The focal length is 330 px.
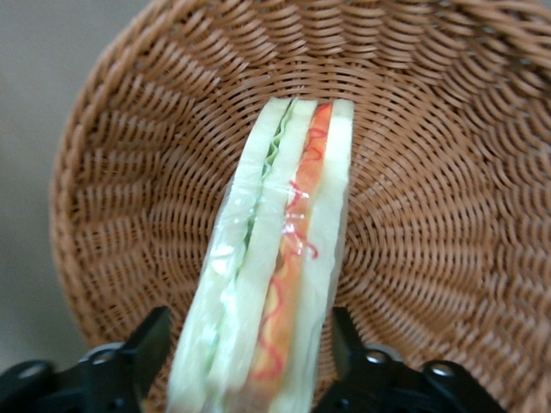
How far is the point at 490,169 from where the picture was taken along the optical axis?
7.43 inches

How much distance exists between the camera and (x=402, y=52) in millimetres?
176

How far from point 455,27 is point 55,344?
0.342 meters

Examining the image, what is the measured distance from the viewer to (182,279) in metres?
0.225

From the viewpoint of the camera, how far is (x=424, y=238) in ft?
0.684

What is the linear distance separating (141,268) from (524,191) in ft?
0.751

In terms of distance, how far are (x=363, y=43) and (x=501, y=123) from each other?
0.274 feet

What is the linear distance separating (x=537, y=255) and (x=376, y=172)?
0.097 metres

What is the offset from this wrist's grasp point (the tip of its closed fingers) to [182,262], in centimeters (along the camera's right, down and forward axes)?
(-5.2, -1.7, 6.1)

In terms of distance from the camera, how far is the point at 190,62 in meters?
0.180

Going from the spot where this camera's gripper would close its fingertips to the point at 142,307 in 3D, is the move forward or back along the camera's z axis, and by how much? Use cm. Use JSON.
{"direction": "forward", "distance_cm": 4.9}

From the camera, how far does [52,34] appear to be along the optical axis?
21.3cm

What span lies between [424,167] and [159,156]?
16.3 centimetres

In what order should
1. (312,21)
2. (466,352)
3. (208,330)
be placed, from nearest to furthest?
1. (208,330)
2. (312,21)
3. (466,352)

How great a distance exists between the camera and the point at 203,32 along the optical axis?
168mm

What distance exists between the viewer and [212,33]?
0.563 ft

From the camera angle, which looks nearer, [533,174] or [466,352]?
[533,174]

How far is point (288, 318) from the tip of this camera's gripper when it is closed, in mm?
49

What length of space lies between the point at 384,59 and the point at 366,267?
0.126 m

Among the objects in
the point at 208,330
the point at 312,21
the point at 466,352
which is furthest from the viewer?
the point at 466,352

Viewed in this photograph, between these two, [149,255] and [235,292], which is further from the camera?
[149,255]

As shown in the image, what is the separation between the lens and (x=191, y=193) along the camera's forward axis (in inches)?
8.59

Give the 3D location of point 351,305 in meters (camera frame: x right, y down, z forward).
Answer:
(0.050, 0.063, 0.224)

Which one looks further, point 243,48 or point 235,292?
point 243,48

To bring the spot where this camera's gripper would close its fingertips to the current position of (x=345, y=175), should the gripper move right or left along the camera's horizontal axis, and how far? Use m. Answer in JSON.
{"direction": "right", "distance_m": 0.043}

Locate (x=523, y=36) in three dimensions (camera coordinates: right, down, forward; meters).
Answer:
(0.103, -0.074, 0.141)

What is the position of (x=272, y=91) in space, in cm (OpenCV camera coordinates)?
(-0.3, -7.3, 20.2)
